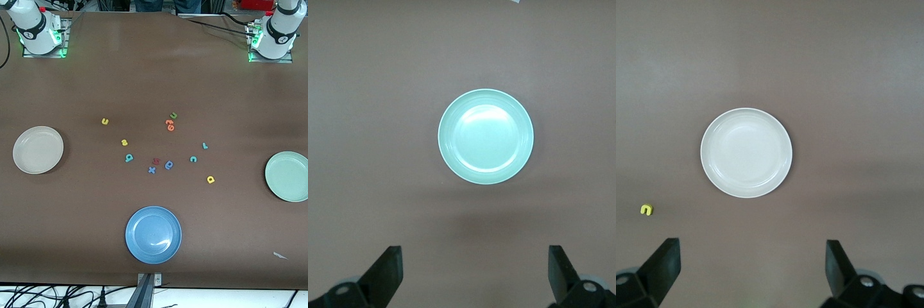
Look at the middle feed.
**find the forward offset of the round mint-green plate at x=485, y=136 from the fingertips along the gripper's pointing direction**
14.7 in

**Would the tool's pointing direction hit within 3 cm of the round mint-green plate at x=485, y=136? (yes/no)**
No

